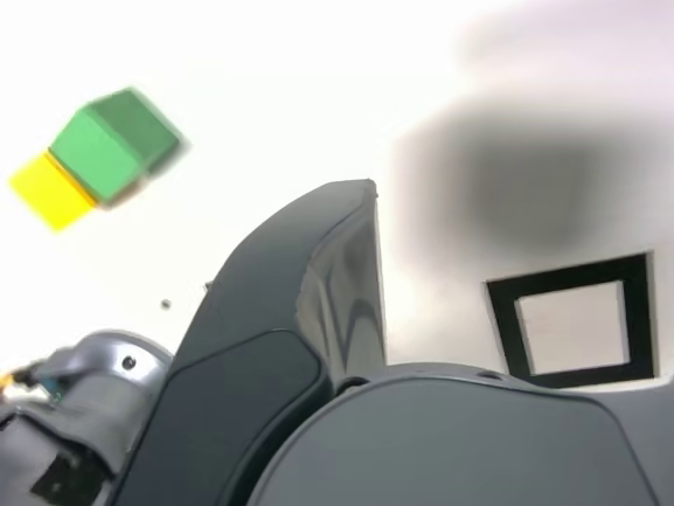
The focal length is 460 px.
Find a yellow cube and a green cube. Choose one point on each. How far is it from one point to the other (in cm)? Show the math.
Yellow cube: pixel (42, 184), depth ≈ 25.4 cm
Green cube: pixel (115, 138), depth ≈ 23.4 cm
Difference in the image plane ≈ 5.7 cm
Depth difference = 25.4 - 23.4 = 2.0 cm
Straight-line distance = √(difference in the image plane² + depth difference²) = √(5.7² + 2.0²) = 6.0 cm
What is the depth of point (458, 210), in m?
0.270
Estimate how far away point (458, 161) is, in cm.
25.5
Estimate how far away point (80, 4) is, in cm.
24.0
